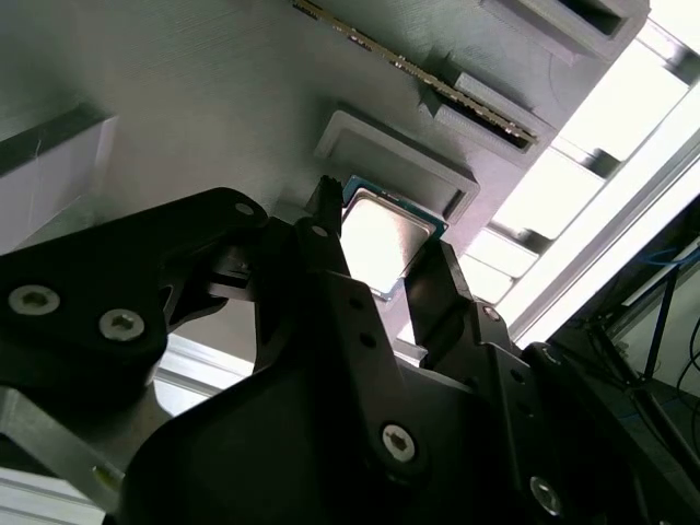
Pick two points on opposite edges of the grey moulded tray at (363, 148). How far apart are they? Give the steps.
True span: about 5.8 cm
Edges: (324, 131), (470, 202)
Span in the image = sqrt((470 - 324)^2 + (202 - 131)^2) = 162 px
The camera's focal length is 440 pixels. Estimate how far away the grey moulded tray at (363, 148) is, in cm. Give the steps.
Distance from the camera = focal length * true span / span in the image = 440 * 5.8 / 162 = 15.8 cm
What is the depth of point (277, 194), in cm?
16.8
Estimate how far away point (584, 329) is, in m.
1.18
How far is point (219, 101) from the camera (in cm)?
14.9
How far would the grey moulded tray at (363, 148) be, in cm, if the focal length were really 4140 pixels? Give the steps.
Distance from the camera = focal length * true span / span in the image = 4140 * 5.8 / 162 = 148.2 cm
